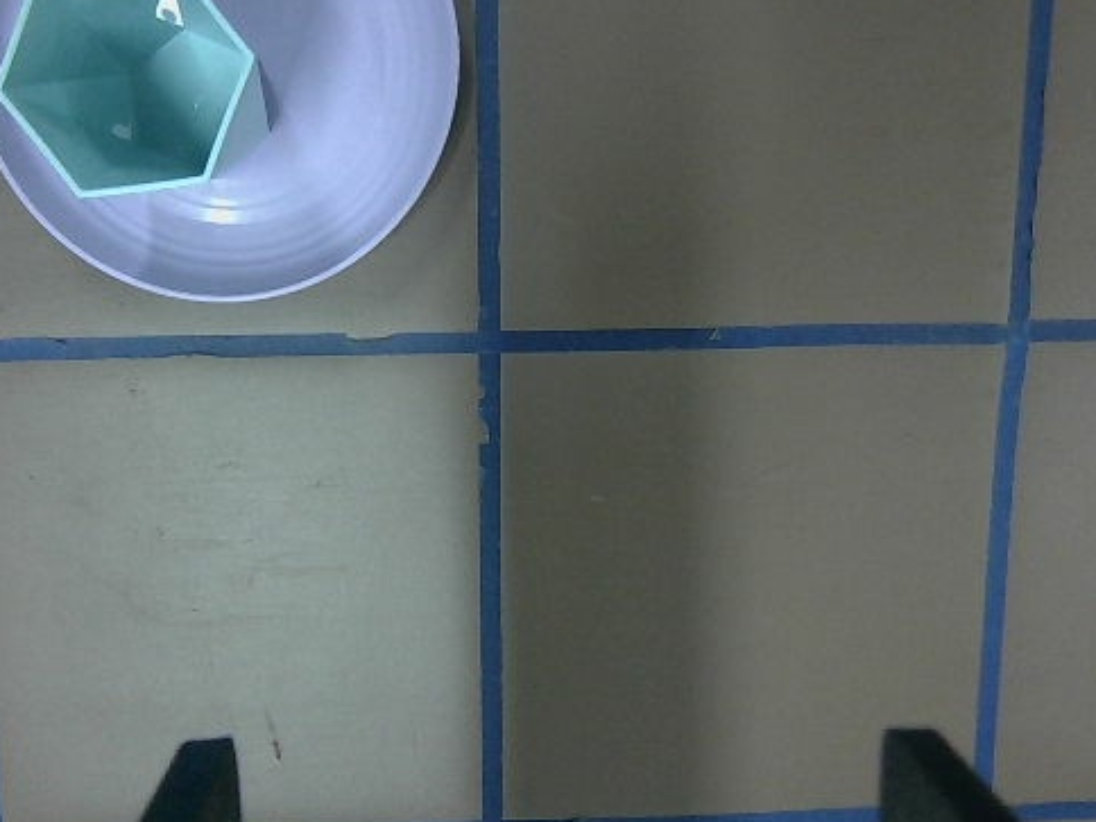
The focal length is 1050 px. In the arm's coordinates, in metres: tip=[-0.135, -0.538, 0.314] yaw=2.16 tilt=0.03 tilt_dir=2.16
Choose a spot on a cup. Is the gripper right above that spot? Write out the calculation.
Cup: at (127, 84)
Where the gripper would land: (480, 425)
Gap right in the image ≈ -0.148 m
Gap up in the image ≈ 0.153 m
Image right, in the arm's axes = (cos(yaw), sin(yaw)) = (cos(2.16), sin(2.16)) = (-0.556, 0.831)
Image up, in the arm's axes = (-sin(yaw), cos(yaw)) = (-0.831, -0.556)
Move = gap right × image right + gap up × image up = -0.148 × (-0.556, 0.831) + 0.153 × (-0.831, -0.556) = (-0.045, -0.208) m
Target = tip + move = (-0.135, -0.538) + (-0.045, -0.208) = (-0.180, -0.746) m
Length of the move = √((-0.045)² + (-0.208)²) = 0.213 m
Lined up (within 0.02 m)? 0.213 ≥ 0.02, so no
